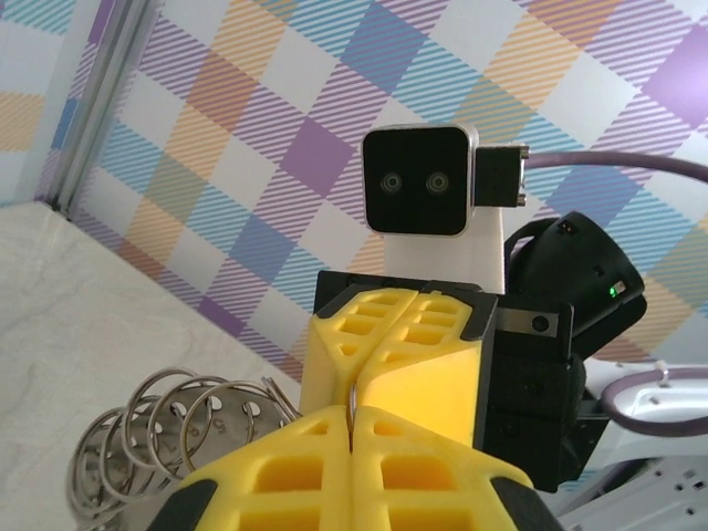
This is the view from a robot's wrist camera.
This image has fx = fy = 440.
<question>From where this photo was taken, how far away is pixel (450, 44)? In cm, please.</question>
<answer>About 57.3 centimetres</answer>
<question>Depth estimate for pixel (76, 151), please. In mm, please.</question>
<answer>About 694 millimetres</answer>
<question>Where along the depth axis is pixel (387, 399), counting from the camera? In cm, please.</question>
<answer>About 9.7 centimetres</answer>
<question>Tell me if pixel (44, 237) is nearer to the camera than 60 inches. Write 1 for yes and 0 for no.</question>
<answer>1</answer>
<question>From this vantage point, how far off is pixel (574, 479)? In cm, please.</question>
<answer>About 23.8 centimetres</answer>
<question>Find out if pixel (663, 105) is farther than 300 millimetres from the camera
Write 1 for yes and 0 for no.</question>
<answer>1</answer>
